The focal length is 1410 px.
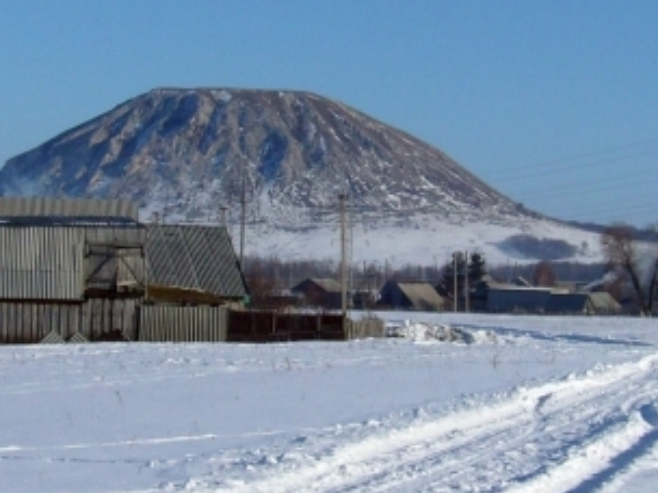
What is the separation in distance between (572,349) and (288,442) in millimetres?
27298

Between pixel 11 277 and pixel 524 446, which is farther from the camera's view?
pixel 11 277

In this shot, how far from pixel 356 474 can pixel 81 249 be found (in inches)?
1626

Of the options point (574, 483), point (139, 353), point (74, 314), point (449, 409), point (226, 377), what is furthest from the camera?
point (74, 314)

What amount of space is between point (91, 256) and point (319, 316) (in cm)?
921

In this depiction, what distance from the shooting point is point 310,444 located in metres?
15.6

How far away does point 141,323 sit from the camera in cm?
5232

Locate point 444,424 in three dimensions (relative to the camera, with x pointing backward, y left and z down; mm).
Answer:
(-17723, -1454, 2237)

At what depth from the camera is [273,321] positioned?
5457 centimetres

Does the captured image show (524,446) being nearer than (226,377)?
Yes

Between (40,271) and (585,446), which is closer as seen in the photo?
(585,446)

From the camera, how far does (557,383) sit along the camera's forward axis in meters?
25.1

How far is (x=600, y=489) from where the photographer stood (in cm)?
1232

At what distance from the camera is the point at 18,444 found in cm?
1631

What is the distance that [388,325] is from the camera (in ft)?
200

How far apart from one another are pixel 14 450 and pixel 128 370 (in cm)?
1519

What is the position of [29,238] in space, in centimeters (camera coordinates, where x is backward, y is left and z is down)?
(-5345, 1121, -29)

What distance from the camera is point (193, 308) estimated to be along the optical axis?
5271 centimetres

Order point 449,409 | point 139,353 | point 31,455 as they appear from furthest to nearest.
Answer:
point 139,353, point 449,409, point 31,455

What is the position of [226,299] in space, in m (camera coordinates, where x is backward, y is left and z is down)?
(-60.82, 4.39, 2.27)

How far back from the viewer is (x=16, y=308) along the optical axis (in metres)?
52.0

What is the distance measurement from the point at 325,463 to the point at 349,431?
9.38ft

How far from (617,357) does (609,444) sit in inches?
805
